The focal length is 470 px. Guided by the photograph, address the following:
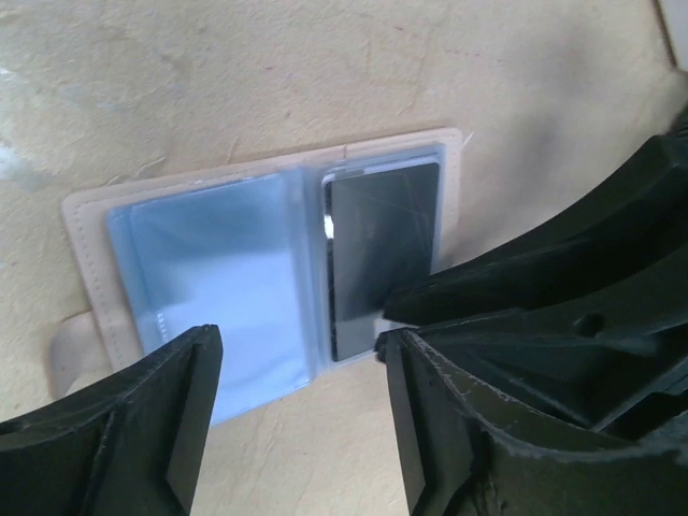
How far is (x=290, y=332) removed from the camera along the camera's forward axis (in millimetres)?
202

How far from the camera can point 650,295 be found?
0.137m

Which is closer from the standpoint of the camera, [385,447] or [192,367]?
[192,367]

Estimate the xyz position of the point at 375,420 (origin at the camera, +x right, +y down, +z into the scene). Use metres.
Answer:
(0.017, 0.090, 0.256)

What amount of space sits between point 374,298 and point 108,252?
11.4 cm

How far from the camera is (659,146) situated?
15.9 centimetres

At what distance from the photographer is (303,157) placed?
0.180 m

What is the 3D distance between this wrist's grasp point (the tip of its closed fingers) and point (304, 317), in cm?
5.6

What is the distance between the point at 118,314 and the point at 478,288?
0.460 feet

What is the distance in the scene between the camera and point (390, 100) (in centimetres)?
19.3

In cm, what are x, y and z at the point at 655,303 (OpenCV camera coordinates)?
(8.9, 1.3, 13.5)

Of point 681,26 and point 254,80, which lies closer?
point 254,80

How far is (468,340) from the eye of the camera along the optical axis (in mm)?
170

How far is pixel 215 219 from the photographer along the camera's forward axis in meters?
0.169

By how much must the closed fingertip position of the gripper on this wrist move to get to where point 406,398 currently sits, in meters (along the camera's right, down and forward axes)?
(0.030, 0.014, -0.019)

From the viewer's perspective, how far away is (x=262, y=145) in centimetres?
17.0

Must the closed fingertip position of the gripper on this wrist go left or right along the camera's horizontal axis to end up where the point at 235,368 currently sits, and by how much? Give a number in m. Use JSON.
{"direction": "left", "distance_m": 0.033}

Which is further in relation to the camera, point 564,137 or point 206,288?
point 564,137

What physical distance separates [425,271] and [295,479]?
0.127 m

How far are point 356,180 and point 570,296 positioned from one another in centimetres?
9.8

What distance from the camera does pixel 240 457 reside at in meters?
0.214

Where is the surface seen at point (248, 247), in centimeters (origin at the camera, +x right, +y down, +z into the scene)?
(-3.7, -0.4, 18.0)

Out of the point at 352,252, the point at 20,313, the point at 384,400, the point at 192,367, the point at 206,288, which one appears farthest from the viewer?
the point at 384,400

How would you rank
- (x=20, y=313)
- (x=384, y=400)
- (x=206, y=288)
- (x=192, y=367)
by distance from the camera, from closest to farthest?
(x=192, y=367) → (x=20, y=313) → (x=206, y=288) → (x=384, y=400)

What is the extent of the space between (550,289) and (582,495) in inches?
5.99

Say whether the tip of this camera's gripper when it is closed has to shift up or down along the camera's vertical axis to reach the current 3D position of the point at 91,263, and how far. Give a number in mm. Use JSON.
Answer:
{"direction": "up", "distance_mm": 23}

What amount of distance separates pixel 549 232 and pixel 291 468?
0.545 feet
